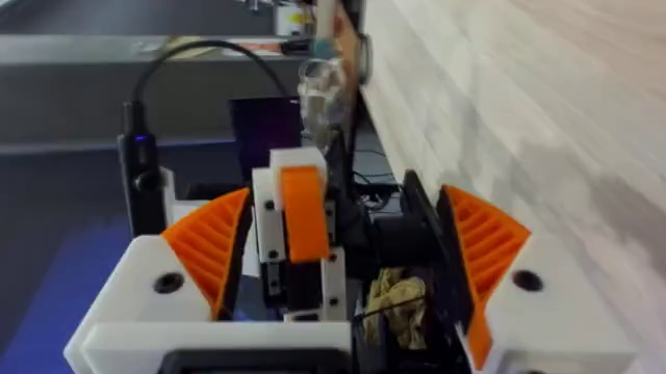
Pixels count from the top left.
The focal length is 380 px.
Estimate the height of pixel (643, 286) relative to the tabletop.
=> 0.0 centimeters.
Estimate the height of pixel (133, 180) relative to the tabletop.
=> 30.4 centimeters.
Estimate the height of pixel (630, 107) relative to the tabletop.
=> 0.0 centimeters.
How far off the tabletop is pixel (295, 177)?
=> 17.1 centimeters.
